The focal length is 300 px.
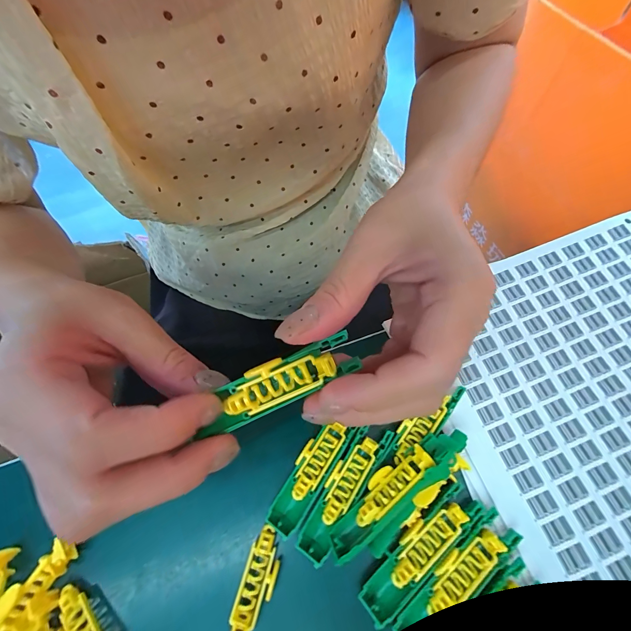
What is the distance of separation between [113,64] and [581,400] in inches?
12.39

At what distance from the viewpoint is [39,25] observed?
11.7 centimetres

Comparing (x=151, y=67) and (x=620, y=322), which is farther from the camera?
(x=620, y=322)

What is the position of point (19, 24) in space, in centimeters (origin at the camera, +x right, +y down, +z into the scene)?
(-10.9, -10.8, 11.5)

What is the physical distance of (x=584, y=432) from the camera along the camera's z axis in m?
0.177

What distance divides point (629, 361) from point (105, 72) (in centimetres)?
33.9

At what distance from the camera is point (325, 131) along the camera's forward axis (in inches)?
8.78

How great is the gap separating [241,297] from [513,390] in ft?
0.876

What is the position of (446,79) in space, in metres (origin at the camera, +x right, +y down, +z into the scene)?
(0.096, -0.171, 0.212)

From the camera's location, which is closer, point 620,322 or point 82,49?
point 82,49

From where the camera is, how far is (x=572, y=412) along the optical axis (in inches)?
7.18

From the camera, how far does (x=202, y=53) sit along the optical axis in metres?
0.145

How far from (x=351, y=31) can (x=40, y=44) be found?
0.135m

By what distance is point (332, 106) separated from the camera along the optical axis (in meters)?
0.194

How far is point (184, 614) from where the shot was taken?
16.7 cm

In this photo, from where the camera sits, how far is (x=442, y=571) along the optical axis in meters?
0.154

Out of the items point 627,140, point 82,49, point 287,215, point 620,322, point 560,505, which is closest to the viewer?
point 82,49

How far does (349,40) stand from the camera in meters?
0.155

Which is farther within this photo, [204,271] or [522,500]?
[204,271]

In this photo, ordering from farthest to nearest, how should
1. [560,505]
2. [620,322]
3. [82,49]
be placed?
[620,322] → [560,505] → [82,49]

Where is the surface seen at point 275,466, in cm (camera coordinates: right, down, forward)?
(-2.4, 9.2, 18.6)

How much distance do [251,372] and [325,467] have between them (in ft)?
0.286

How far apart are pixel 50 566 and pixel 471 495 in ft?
0.771
